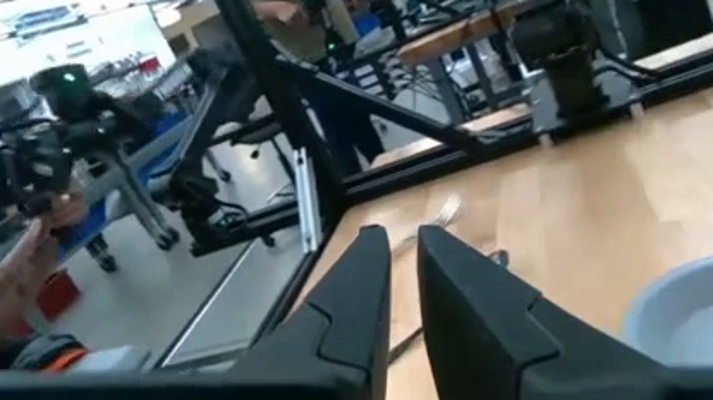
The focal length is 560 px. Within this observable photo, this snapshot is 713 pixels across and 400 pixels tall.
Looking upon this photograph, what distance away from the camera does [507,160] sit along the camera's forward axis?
0.715m

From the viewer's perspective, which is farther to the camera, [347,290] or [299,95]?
[299,95]

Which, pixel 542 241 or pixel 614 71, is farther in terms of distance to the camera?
pixel 614 71

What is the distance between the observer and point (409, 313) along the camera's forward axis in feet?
1.692

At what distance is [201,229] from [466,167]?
0.405 meters

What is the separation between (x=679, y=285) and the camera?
0.355 m

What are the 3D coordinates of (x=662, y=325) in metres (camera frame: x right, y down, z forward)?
(0.187, 0.076, 0.344)

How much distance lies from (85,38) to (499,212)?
494.6cm

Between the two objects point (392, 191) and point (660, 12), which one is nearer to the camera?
point (392, 191)

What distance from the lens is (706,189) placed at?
46.5 centimetres

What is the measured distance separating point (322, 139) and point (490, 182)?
0.810 ft

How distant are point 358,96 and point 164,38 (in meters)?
4.777

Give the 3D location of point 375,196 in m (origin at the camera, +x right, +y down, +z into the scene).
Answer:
(0.028, -0.006, 0.814)

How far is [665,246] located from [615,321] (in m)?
0.086

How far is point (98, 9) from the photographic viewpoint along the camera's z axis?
15.468 feet

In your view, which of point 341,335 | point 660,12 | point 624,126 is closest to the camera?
point 341,335

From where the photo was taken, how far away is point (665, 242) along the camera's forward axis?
1.418 feet

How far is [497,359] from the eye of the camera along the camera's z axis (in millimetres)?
70

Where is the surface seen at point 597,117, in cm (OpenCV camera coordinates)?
(28.9, -10.0, 66.2)

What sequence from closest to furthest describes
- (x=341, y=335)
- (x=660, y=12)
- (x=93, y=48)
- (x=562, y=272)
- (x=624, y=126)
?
(x=341, y=335) < (x=562, y=272) < (x=624, y=126) < (x=660, y=12) < (x=93, y=48)

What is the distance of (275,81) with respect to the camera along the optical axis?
2.419 feet

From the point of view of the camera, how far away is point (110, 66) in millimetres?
4772

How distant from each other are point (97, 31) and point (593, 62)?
4938mm
